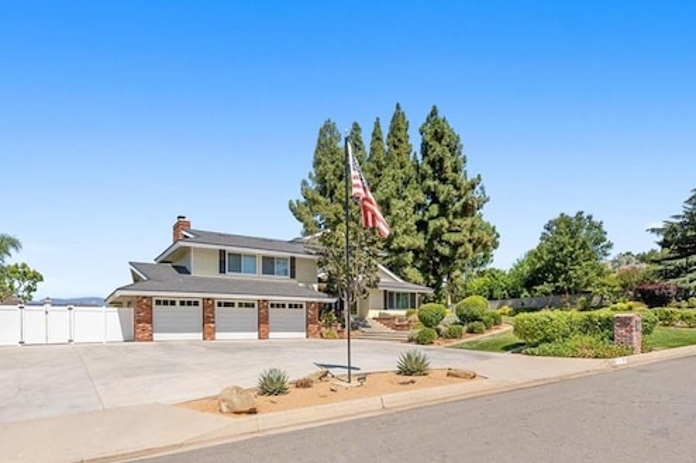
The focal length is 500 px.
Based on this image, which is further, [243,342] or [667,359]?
[243,342]

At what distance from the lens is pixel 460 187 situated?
1588 inches

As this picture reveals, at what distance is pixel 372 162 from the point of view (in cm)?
4572

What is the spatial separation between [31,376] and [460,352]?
14.7m

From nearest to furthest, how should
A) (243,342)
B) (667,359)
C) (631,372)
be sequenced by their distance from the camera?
1. (631,372)
2. (667,359)
3. (243,342)

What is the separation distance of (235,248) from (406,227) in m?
14.6

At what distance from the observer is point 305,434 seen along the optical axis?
769cm

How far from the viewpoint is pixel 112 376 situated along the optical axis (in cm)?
1308

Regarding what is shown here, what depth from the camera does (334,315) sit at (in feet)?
106

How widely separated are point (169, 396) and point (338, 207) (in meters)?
26.7

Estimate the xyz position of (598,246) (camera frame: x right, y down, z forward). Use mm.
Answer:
(31468, 1974, 63862)

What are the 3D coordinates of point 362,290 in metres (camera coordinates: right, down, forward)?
(0.91, 3.69, 31.25)

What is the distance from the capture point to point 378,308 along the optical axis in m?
36.1

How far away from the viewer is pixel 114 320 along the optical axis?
2489 centimetres

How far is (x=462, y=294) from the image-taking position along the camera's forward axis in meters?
44.1

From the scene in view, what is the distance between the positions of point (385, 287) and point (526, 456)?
2852 cm

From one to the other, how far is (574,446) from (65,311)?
2397cm

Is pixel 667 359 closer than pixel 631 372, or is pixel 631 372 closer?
pixel 631 372

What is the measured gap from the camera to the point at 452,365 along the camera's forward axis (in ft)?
51.4

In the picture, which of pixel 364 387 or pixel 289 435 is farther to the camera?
pixel 364 387

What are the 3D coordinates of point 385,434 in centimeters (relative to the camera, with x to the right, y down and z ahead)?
(56, 306, 754)

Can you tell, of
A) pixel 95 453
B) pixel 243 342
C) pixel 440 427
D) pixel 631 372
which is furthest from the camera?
pixel 243 342

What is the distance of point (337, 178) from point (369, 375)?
100 ft
